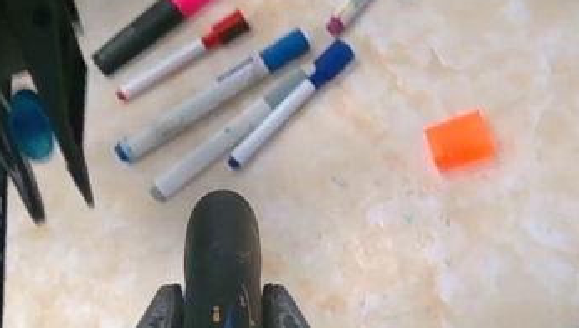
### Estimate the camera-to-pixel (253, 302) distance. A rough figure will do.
13 centimetres or so.

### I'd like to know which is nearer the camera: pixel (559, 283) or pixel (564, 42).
Pixel (559, 283) sits closer.

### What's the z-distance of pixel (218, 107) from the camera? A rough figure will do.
Looks like 48 centimetres.

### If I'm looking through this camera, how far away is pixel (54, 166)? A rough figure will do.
That's 50 centimetres.

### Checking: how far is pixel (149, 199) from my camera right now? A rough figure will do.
Depth: 46 centimetres.

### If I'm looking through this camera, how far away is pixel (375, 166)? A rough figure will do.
41 centimetres or so.

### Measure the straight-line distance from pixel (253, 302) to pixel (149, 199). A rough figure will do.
Best guess: 34 centimetres.

